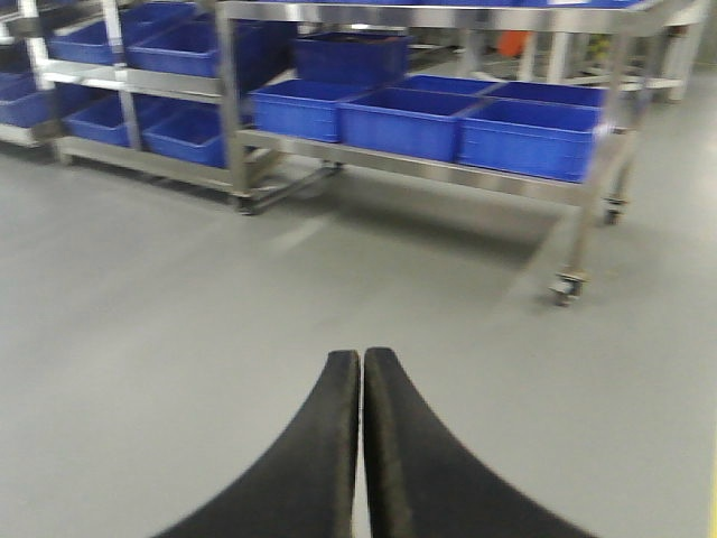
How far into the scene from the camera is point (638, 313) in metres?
1.784

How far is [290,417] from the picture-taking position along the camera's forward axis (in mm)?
1374

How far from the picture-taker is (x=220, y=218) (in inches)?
98.04

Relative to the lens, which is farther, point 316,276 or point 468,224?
point 468,224

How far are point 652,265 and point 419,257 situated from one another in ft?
2.801

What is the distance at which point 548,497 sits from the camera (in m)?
1.171

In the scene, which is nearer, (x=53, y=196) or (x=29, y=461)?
(x=29, y=461)

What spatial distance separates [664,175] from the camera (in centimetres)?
291.4

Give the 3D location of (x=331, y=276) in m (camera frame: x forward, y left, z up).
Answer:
(2.018, 0.095, -0.091)

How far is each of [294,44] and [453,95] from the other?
2.635ft

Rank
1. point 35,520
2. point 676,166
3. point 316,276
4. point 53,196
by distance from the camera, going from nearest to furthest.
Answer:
point 35,520
point 316,276
point 53,196
point 676,166

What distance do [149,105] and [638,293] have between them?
7.938 feet

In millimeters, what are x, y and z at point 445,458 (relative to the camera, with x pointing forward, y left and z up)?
(76, -12, -28)

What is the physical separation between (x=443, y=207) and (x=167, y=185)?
1400mm

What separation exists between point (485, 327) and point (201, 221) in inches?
53.62

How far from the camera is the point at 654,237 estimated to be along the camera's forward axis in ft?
7.466

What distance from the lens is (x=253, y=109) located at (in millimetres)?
2401

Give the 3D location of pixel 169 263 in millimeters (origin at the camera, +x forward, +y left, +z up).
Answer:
(2109, 709, -48)

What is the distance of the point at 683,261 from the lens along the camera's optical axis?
2082 mm

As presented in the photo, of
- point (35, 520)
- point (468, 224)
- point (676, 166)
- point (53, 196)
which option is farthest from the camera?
point (676, 166)

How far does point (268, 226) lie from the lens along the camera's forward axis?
2.402 meters

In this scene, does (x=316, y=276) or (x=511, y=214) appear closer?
(x=316, y=276)

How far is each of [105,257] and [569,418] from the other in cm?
173.2
